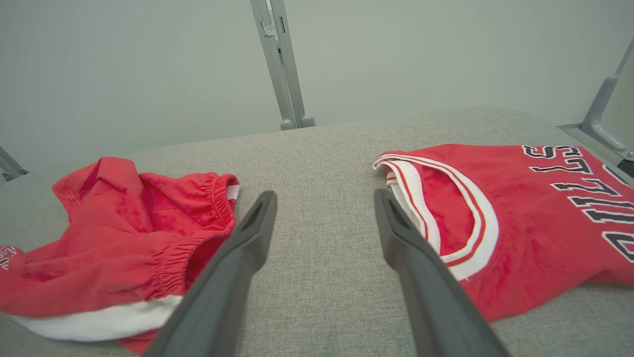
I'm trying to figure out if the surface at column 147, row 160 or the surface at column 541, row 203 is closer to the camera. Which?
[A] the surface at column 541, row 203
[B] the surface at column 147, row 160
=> [A]
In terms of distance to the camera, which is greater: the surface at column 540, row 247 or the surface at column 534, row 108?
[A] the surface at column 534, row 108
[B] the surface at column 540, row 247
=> [A]
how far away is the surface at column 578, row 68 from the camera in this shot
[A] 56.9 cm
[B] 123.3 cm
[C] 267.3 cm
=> [A]
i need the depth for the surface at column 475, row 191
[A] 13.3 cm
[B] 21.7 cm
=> [B]
